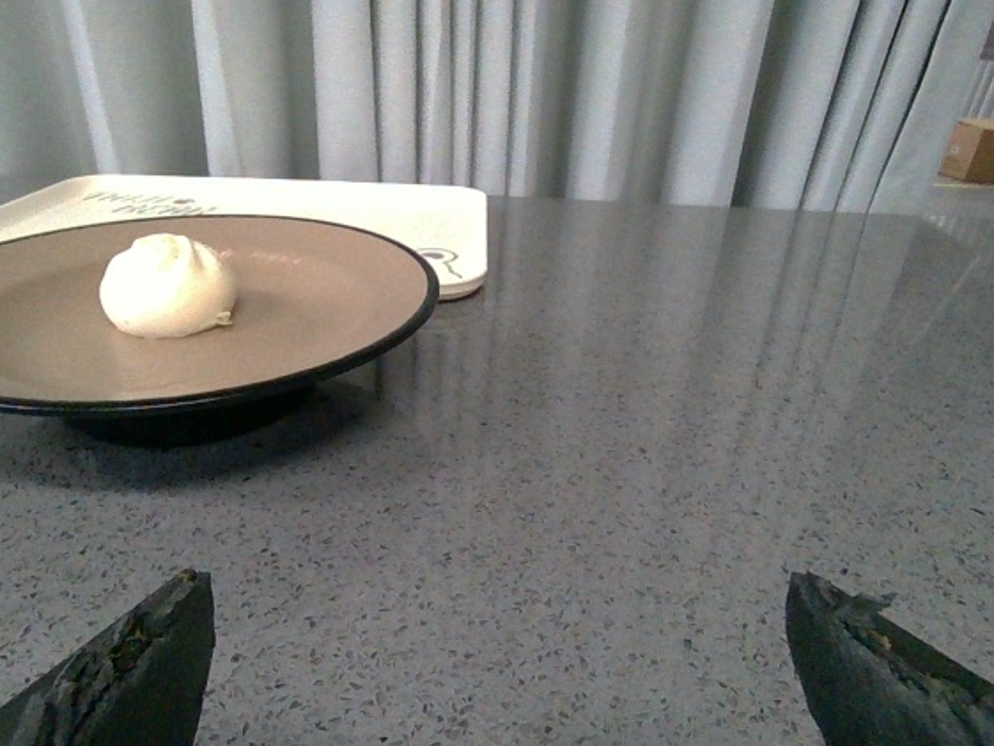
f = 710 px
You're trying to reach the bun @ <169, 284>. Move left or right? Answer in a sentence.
With the gripper as reference, the bun @ <169, 284> sits to the left.
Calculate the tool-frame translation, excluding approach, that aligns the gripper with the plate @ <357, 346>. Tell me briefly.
Shift 3.3cm to the left and 2.6cm down.
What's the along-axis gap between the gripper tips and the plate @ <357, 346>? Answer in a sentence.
The gripper's remaining advance to be level with the plate @ <357, 346> is 14.9cm.
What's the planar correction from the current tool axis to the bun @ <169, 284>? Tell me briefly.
You'd move 11.5cm to the left and 2.2cm down.
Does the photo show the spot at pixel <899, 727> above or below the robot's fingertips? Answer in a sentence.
The spot at pixel <899, 727> appears below the robot's fingertips in the photo.
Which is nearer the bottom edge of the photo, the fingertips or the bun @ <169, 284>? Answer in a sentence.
The fingertips are closer to the bottom edge than the bun @ <169, 284>.
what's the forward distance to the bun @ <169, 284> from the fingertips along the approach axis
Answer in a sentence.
The approach-axis offset between the TCP and the bun @ <169, 284> is 20.5cm.
